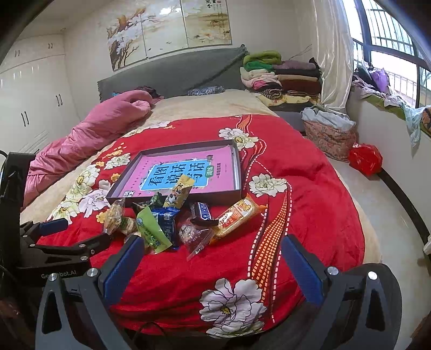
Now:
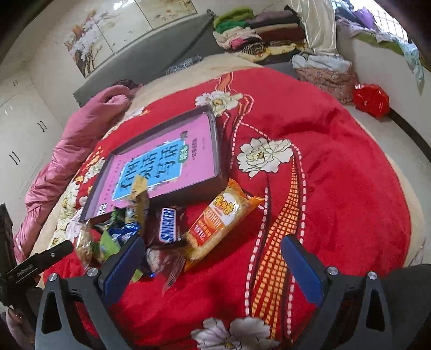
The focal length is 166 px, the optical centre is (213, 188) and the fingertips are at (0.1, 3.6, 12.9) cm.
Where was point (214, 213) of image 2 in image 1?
[237, 209]
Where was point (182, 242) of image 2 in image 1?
[216, 222]
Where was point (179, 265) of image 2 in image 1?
[208, 238]
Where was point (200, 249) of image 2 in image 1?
[224, 229]
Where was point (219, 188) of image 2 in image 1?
[238, 197]
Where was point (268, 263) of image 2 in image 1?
[264, 245]
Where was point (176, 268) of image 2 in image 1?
[205, 240]
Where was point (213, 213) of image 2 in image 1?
[236, 209]
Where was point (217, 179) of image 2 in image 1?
[237, 192]
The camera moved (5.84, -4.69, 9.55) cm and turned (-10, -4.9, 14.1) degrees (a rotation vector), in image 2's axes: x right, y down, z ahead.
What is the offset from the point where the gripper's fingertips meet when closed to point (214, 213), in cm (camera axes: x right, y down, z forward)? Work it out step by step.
Same point in image 1: (237, 209)
Lens distortion: small
With the camera's turn undone = (237, 209) rotated by (10, 4.9, -14.1) degrees = (252, 172)
Shift in y = 172 - 213 = -41 px
Pixels from centre = 172 - 188 = -16 px
Depth = (focal length * move down - pixels from centre * move ahead) / shift = (166 * (-4.69) - (-16) * 9.55) / (-41) = (-778.54 - (-152.8)) / (-41) = -625.74 / (-41) = 15.3 cm
Right of the camera = (x - centre x) * depth / focal length = (214 - 213) * 15.3 / 166 = 0.1 cm
Down from the camera = (y - centre y) * depth / focal length = (213 - 188) * 15.3 / 166 = 2.3 cm
Offset = (right, down, depth) - fingertips = (0.1, 2.3, 15.3) - (0.1, 3.6, 12.9) = (0.0, -1.3, 2.4) cm
Would the fingertips close on that exact spot? no
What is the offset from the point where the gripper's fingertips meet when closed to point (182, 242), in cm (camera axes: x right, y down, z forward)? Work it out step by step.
Same point in image 1: (216, 222)
Lens distortion: small
With the camera's turn undone = (216, 222) rotated by (10, 4.9, -14.1) degrees = (235, 190)
Shift in x = 235 - 182 = 53 px
Pixels from centre = 235 - 213 = 22 px
Depth = (focal length * move right - pixels from centre * move ahead) / shift = (166 * 5.84 - 22 * 9.55) / 53 = (969.44 - 210.1) / 53 = 759.34 / 53 = 14.3 cm
Right of the camera ~ -2.9 cm
Down from the camera ~ 5.0 cm
Offset = (right, down, depth) - fingertips = (-2.9, 5.0, 14.3) - (0.1, 3.6, 12.9) = (-3.0, 1.4, 1.4) cm
Would the fingertips close on that exact spot? maybe
